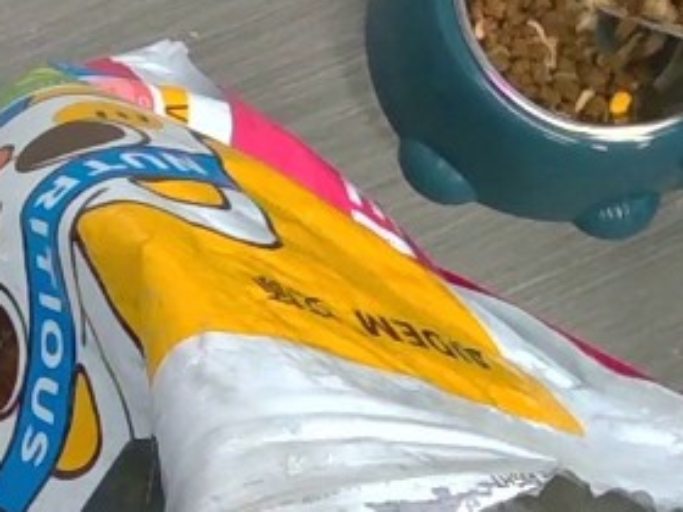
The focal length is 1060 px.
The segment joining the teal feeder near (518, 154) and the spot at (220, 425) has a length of 33.0cm.
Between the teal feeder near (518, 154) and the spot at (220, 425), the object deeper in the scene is the teal feeder near (518, 154).
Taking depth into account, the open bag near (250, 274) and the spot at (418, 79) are 30.3cm apart.
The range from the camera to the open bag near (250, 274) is 14.5cm.
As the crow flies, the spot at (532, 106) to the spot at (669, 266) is 10.6cm.
